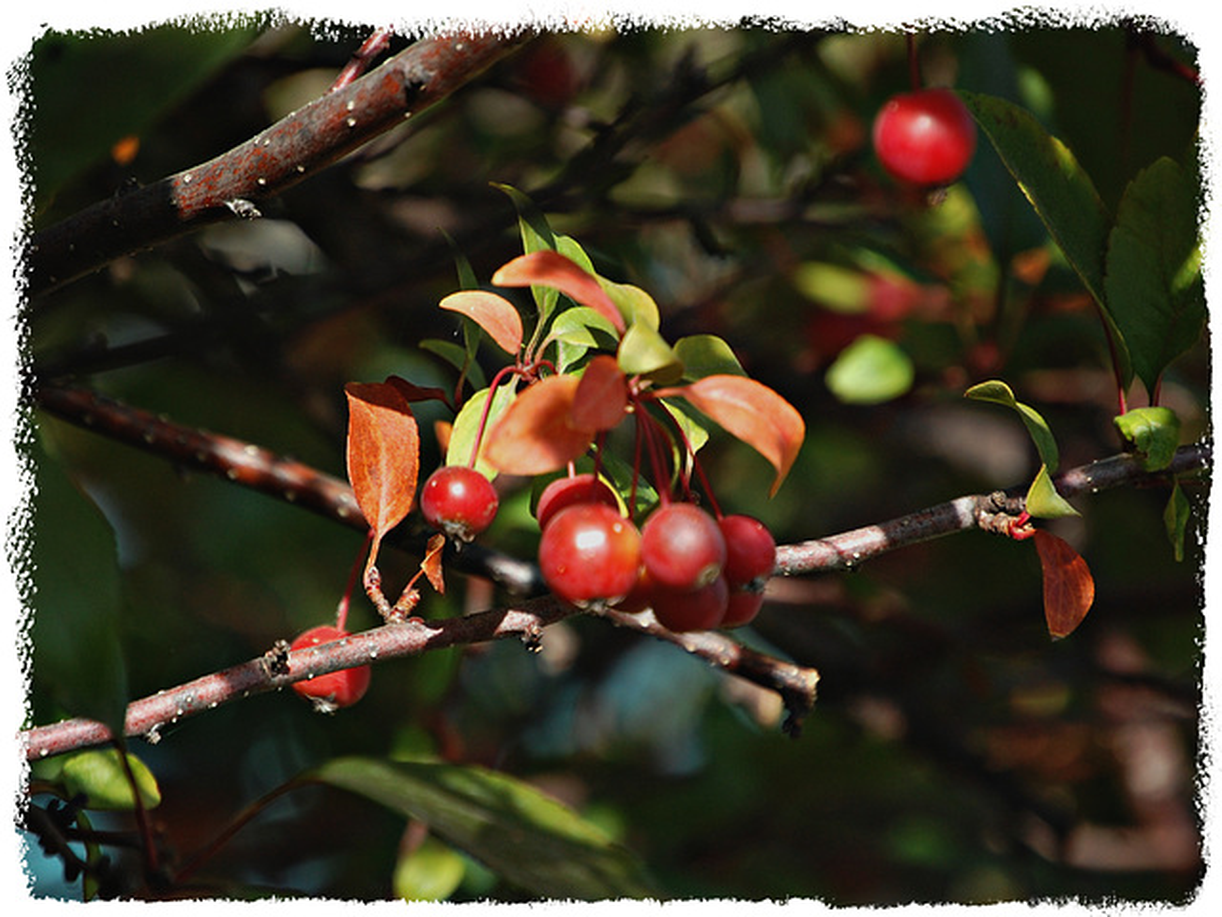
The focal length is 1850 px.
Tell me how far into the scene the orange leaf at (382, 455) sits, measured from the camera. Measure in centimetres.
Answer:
26.2
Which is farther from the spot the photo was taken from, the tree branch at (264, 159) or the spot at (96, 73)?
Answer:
spot at (96, 73)
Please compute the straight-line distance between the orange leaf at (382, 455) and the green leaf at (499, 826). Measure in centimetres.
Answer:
5.7
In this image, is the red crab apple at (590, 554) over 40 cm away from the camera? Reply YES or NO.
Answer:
NO
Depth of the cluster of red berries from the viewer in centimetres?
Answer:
22.3
